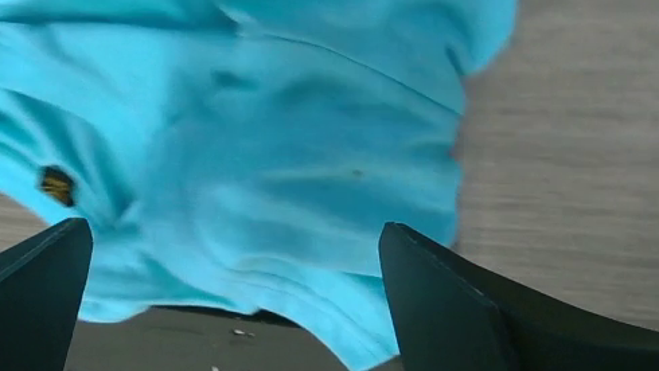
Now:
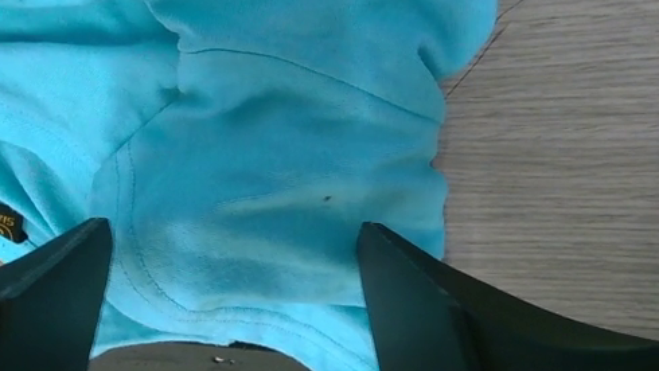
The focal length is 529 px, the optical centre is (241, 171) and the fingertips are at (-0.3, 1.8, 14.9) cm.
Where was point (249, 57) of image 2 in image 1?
[299, 45]
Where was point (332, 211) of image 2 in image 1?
[361, 184]
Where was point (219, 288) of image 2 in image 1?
[257, 247]
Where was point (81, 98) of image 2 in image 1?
[143, 75]
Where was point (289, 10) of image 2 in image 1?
[337, 7]
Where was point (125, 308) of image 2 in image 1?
[171, 263]
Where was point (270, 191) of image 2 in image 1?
[307, 164]
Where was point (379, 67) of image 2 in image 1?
[411, 62]
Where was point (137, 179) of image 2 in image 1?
[188, 150]
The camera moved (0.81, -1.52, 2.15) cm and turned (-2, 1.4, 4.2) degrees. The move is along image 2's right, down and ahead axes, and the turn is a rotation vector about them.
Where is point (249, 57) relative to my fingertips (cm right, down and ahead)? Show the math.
Same point in image 1: (299, 45)
Lens distortion: small
Without the rotation = (299, 45) rotated by (2, -1.4, -4.2) degrees = (276, 22)
Disparity in y = 22 - 57 = -35 px
Pixels from centre = 22 - 171 = -149 px
Depth = (focal length * move down - pixels from centre * move ahead) / disparity = (529 * (-1.52) - (-149) * 2.15) / (-35) = (-804.08 - (-320.35)) / (-35) = -483.73 / (-35) = 13.8 cm
Right of the camera = (x - centre x) * depth / focal length = (249 - 241) * 13.8 / 529 = 0.2 cm
Down from the camera = (y - centre y) * depth / focal length = (57 - 171) * 13.8 / 529 = -3.0 cm
Offset = (right, down, depth) - fingertips = (0.2, -3.0, 13.8) - (-0.3, 1.8, 14.9) = (0.5, -4.8, -1.1) cm
Between the fingers? no
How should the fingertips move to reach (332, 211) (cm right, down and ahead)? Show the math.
Same point in image 1: (361, 184)
Lens distortion: small
Without the rotation = (361, 184) rotated by (2, -1.4, -4.2) degrees = (347, 157)
Disparity in y = 157 - 211 = -54 px
Pixels from centre = 157 - 171 = -14 px
Depth = (focal length * move down - pixels from centre * move ahead) / disparity = (529 * (-1.52) - (-14) * 2.15) / (-54) = (-804.08 - (-30.1)) / (-54) = -773.98 / (-54) = 14.3 cm
Right of the camera = (x - centre x) * depth / focal length = (332 - 241) * 14.3 / 529 = 2.5 cm
Down from the camera = (y - centre y) * depth / focal length = (211 - 171) * 14.3 / 529 = 1.1 cm
Offset = (right, down, depth) - fingertips = (2.5, 1.1, 14.3) - (-0.3, 1.8, 14.9) = (2.8, -0.7, -0.6) cm
Between the fingers? maybe
